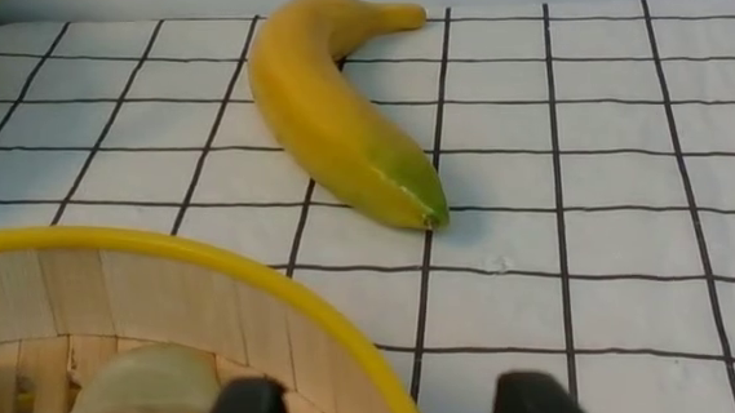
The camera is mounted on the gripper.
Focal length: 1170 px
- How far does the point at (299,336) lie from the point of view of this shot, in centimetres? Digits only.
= 30.8
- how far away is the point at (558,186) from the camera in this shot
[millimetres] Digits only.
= 438
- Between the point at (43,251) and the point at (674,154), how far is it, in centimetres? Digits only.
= 24.2
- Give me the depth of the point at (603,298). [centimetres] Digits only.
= 38.4
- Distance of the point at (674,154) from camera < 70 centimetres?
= yes
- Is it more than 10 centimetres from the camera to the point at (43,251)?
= yes
